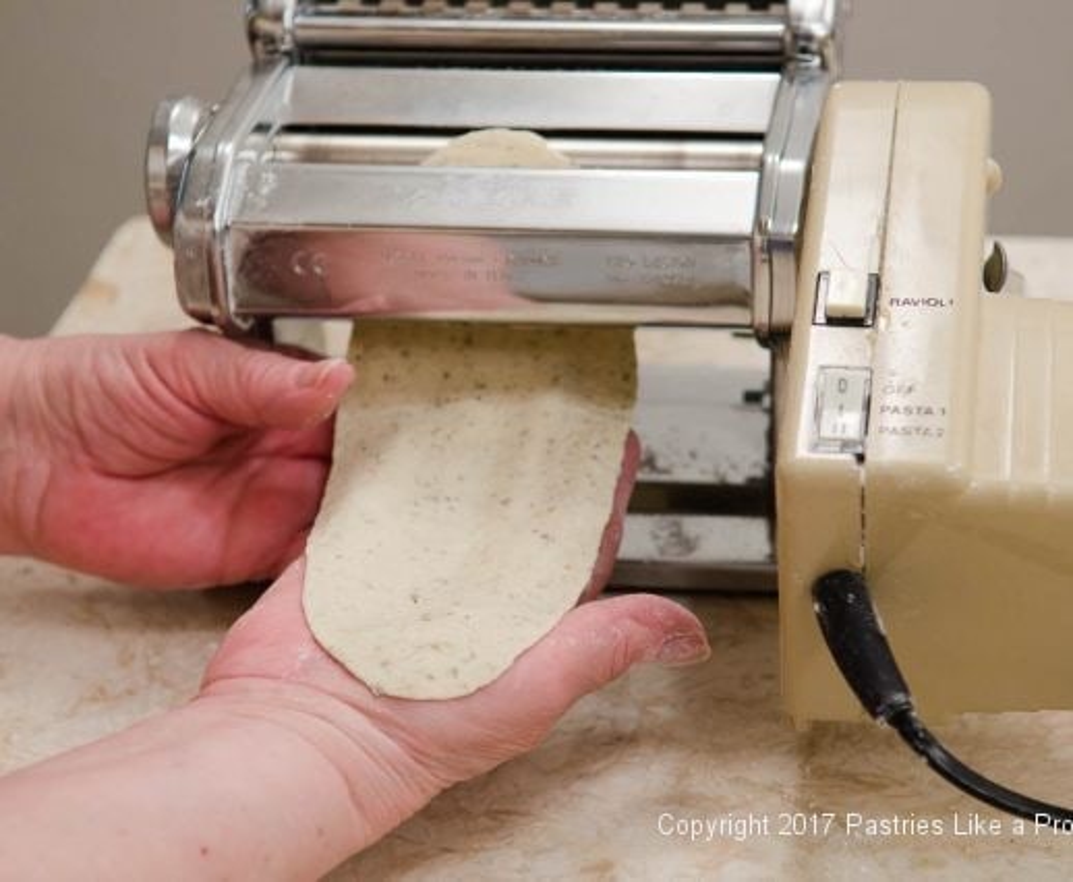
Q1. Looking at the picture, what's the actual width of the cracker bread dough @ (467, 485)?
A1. 3.4 inches

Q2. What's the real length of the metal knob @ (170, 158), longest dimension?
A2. 1.7 inches

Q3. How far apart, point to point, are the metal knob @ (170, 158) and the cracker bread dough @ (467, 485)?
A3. 5.4 inches

